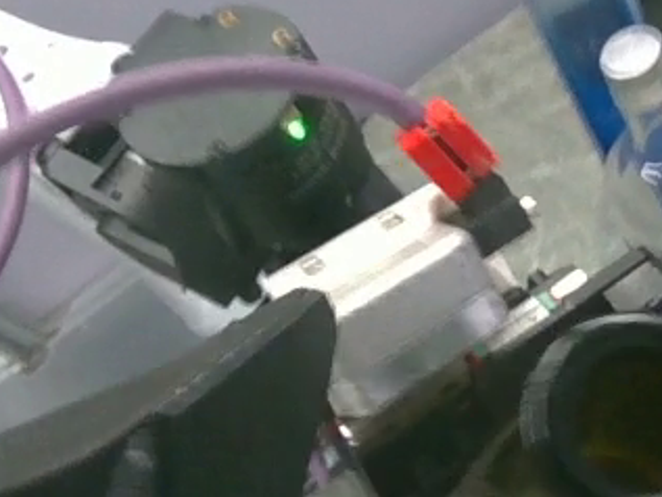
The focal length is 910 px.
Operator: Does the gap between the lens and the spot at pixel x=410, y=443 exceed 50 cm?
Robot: No
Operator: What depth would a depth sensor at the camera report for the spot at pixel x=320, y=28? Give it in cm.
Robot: 85.6
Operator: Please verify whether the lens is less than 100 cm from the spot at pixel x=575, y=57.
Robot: Yes
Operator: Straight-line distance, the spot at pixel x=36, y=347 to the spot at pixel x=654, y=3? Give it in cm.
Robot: 65.2
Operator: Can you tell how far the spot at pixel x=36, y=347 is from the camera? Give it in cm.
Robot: 93.2
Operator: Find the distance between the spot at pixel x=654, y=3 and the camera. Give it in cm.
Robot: 76.1
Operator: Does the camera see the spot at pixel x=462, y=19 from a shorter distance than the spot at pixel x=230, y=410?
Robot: No
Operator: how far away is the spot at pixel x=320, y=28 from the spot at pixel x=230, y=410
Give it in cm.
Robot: 77.6
